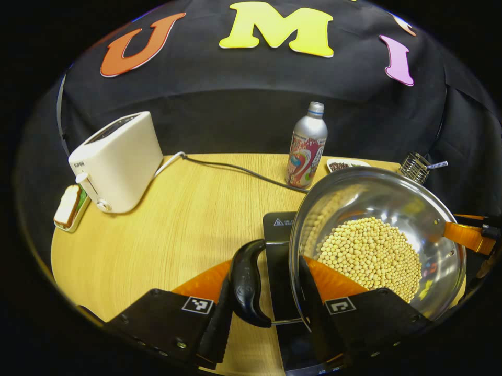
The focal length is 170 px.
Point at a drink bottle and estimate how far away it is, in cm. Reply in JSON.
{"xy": [307, 145], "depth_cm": 26.5}
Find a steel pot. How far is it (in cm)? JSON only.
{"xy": [411, 208], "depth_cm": 19.9}
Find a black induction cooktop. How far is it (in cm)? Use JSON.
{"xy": [278, 225], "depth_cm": 19.7}
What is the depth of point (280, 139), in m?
0.509
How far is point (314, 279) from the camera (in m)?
0.099
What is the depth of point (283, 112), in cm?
44.9
